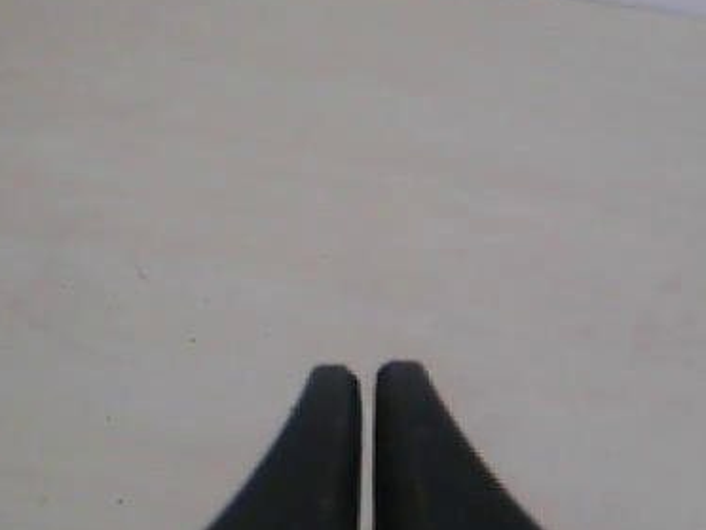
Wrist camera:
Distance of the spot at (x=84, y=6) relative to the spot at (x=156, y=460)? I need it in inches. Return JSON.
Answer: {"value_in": 13.1}
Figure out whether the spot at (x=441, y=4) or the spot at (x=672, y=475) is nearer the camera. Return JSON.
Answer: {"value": "spot at (x=672, y=475)"}
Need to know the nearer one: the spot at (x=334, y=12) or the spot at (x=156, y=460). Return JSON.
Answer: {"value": "spot at (x=156, y=460)"}
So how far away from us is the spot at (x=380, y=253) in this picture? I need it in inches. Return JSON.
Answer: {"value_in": 16.3}
